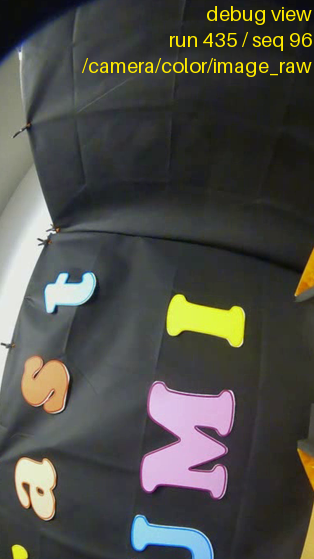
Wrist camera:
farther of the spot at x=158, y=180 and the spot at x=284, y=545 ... the spot at x=158, y=180
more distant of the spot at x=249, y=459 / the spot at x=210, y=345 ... the spot at x=210, y=345
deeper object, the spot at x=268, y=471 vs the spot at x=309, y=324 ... the spot at x=309, y=324
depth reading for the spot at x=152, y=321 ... 96 centimetres
